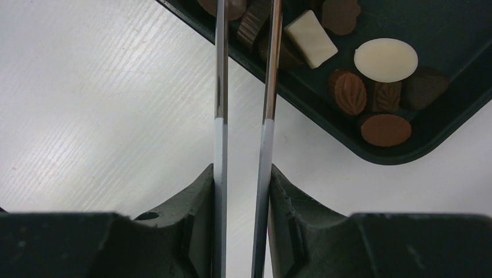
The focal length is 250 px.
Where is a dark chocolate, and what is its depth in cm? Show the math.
Pixel: (426, 84)
Endpoints: (409, 76), (432, 101)
Size in pixels = √((432 - 409)² + (101 - 76)²) = 34 px
Real size ≈ 2.4 cm
Depth = focal length × real size / size in pixels = 250 × 2.4 / 34 = 17.6 cm
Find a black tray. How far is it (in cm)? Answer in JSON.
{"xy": [443, 26], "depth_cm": 16.8}
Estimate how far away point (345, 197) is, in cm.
21.8
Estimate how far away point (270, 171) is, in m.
0.12
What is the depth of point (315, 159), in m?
0.21
